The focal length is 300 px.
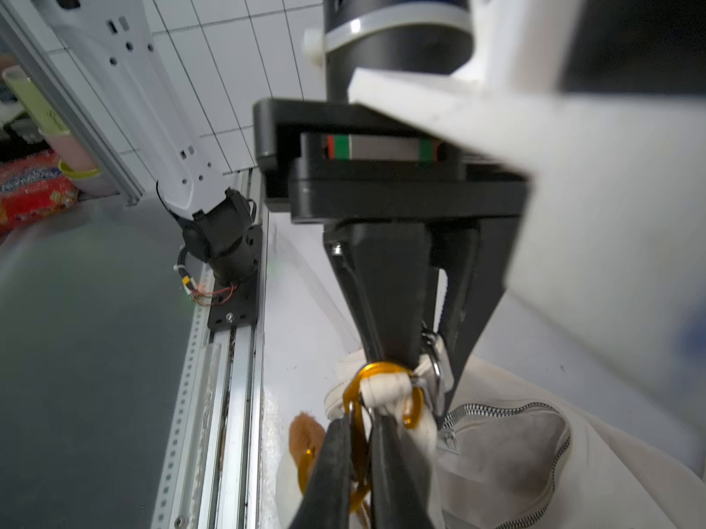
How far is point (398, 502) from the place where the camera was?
60 millimetres

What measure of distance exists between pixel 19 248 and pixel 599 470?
0.952m

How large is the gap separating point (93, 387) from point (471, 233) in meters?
0.516

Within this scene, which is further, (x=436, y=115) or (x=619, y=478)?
(x=619, y=478)

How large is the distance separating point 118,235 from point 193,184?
1.216ft

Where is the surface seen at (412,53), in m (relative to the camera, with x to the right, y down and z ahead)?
(0.014, -0.046, 0.069)

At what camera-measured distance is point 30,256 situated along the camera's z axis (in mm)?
579

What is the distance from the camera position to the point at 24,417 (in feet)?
1.268

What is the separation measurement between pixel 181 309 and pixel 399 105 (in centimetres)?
49.6

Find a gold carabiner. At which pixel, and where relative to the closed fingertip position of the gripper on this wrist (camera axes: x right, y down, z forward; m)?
[377,366], offset (0.005, -0.018, 0.006)

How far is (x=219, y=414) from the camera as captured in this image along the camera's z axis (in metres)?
0.364

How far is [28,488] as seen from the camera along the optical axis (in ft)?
1.102

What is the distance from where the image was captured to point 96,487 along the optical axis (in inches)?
12.96

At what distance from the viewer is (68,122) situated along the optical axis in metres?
0.520

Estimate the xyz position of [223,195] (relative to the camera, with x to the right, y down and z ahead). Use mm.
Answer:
(-167, -83, 388)

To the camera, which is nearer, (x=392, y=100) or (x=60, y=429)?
(x=392, y=100)

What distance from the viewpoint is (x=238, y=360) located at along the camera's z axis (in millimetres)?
405

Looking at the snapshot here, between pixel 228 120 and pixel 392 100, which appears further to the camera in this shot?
pixel 228 120
